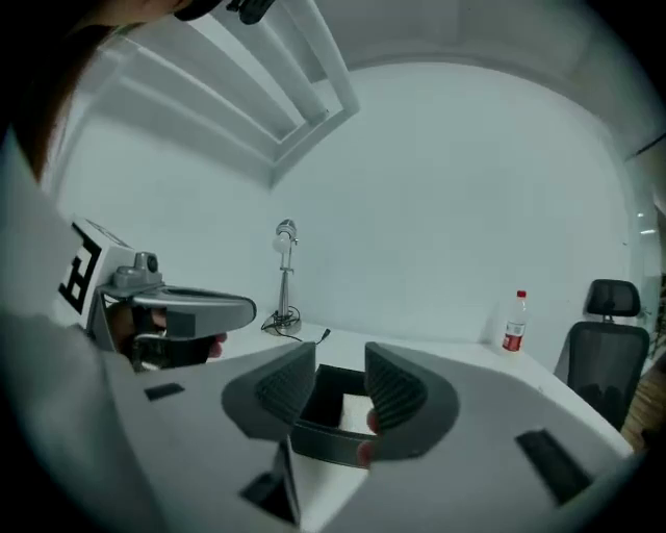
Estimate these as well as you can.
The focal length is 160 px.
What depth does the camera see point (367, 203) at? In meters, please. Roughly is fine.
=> 0.62 m.
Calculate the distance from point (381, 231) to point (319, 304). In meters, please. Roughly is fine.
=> 0.41 m.
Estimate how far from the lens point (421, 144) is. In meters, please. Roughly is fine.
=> 0.53 m.
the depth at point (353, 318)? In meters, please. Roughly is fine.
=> 0.63 m.
